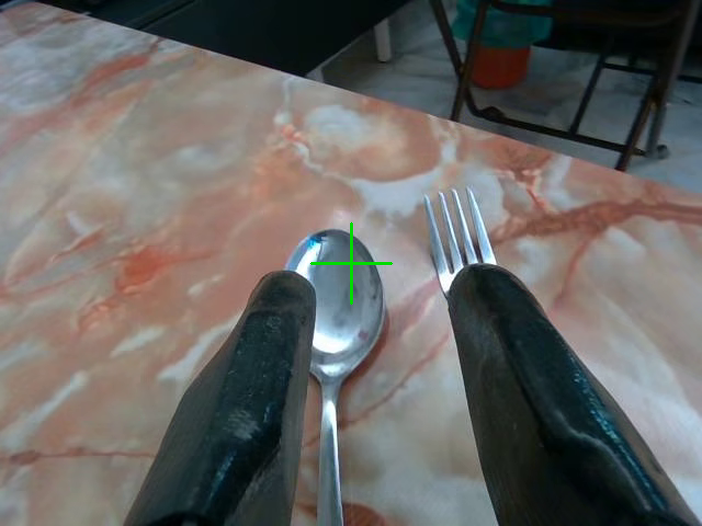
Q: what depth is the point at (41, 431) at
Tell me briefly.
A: Around 17.1 centimeters.
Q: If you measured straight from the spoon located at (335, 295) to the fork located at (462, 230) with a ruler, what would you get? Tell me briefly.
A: approx 6.7 centimeters
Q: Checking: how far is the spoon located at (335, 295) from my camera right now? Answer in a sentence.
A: That's 16.3 centimeters.
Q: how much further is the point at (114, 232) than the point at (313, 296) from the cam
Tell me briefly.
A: 13.9 centimeters behind.
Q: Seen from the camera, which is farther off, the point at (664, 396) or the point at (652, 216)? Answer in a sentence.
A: The point at (652, 216) is the more distant one.
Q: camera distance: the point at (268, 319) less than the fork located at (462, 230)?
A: yes
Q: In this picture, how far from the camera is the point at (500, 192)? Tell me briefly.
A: 20.4 centimeters or so.
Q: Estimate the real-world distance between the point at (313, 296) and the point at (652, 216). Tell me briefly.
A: Around 15.7 centimeters.
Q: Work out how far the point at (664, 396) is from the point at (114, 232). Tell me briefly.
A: Somewhere around 25.7 centimeters.
